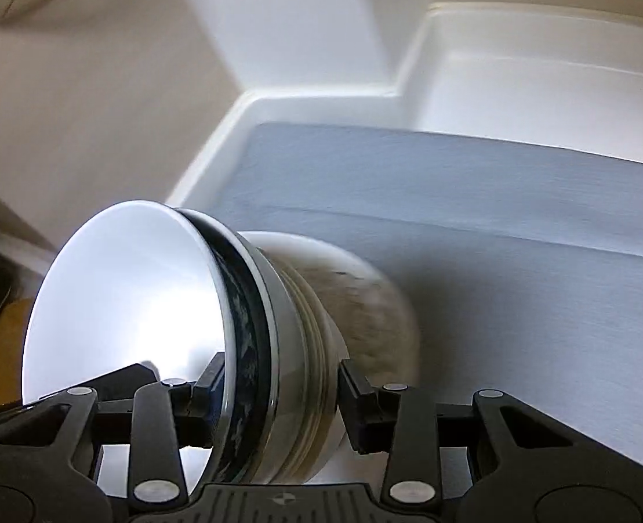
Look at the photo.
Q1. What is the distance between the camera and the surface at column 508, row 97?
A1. 35 cm

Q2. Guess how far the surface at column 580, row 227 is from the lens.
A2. 25 cm

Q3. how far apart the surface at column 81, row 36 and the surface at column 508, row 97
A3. 35 cm

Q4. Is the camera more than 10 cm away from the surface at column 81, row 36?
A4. yes

